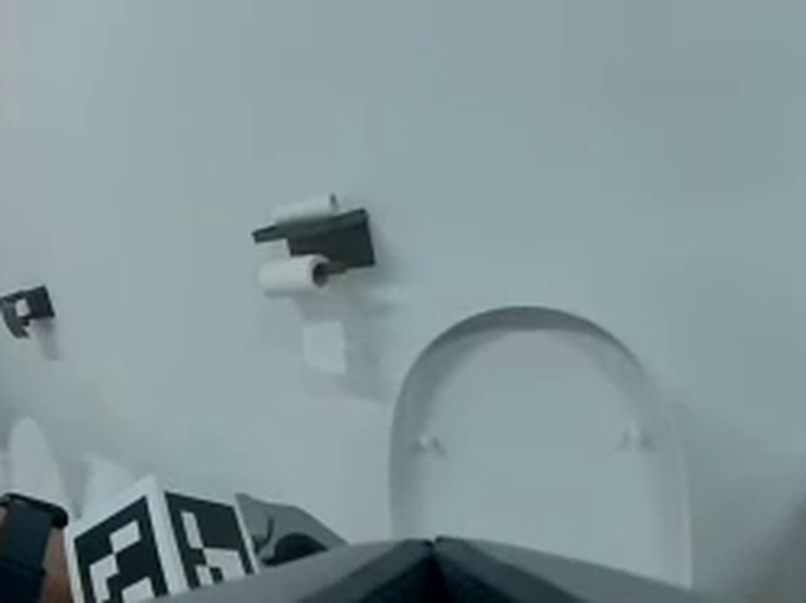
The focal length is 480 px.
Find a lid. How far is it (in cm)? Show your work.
Pixel: (530, 433)
Endpoints: (396, 407), (682, 456)
Span in the image = √((682 − 396)² + (456 − 407)²) = 290 px
Actual span ≈ 34.6 cm
Distance from the camera = focal length × actual span ÷ span in the image = 480 × 34.6 ÷ 290 = 57.3 cm
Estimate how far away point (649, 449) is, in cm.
52.1
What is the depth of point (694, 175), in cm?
58.6
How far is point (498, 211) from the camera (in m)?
0.697
